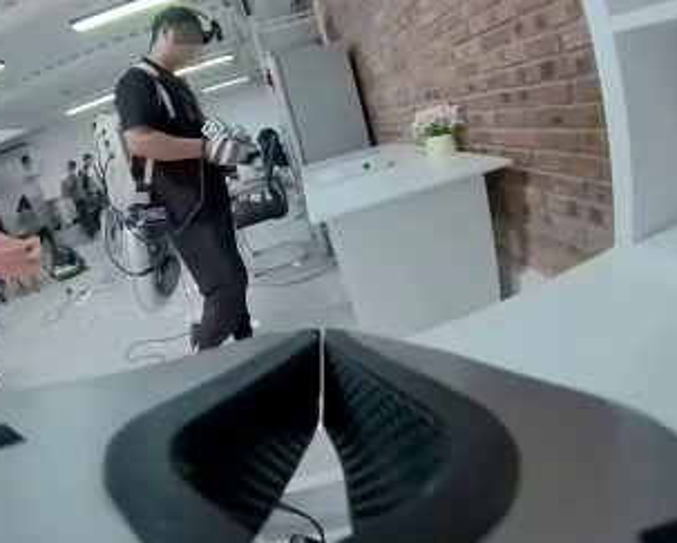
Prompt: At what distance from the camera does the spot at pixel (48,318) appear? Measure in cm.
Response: Maybe 260.2 cm.

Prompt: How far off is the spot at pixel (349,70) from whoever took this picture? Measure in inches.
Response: Its depth is about 78.7 in.

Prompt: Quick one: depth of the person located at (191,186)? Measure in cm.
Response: 106.9 cm from the camera.

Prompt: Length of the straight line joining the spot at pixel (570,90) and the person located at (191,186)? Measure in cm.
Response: About 115.1 cm.

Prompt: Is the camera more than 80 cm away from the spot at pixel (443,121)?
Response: Yes.

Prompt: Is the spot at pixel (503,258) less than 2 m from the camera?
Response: Yes.

